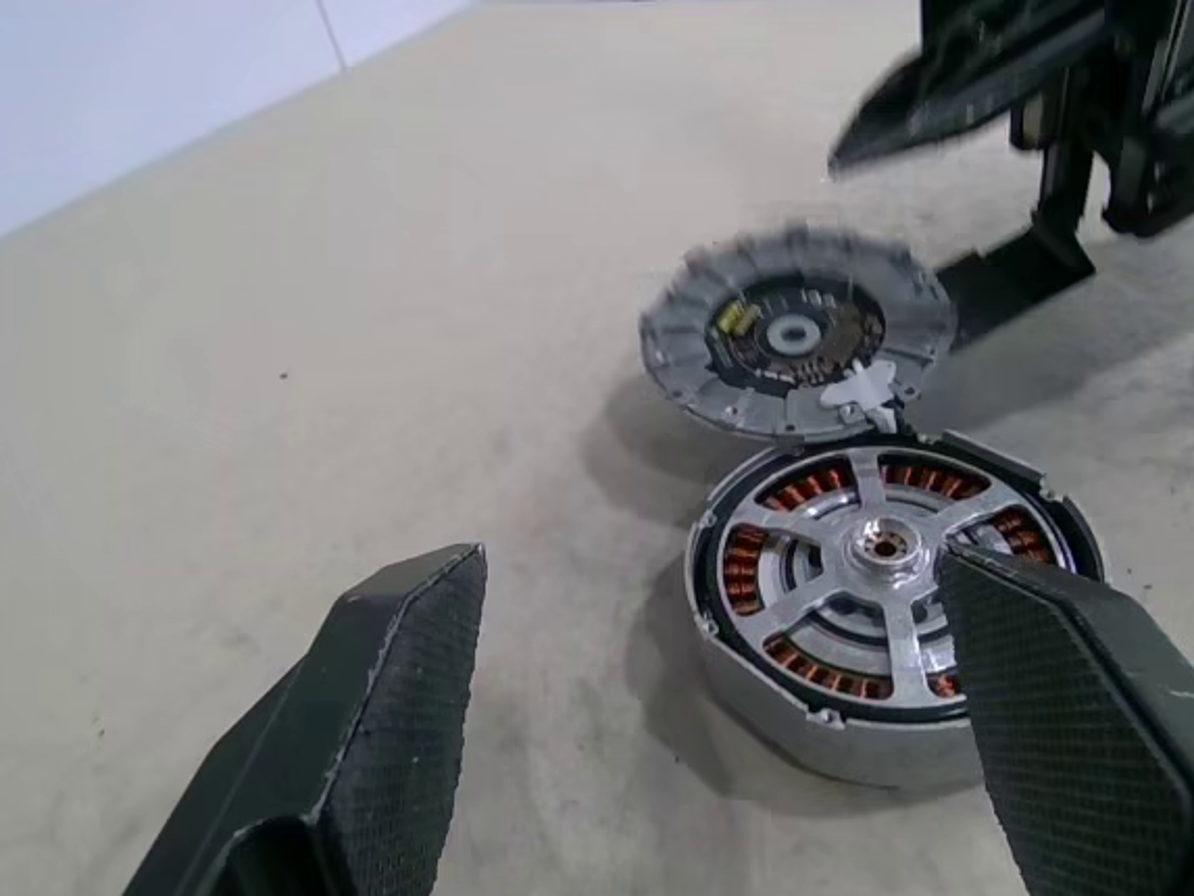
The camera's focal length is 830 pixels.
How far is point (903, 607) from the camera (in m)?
0.177
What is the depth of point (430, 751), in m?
0.081
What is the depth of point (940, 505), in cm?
19.6
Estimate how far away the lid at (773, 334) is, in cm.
23.0
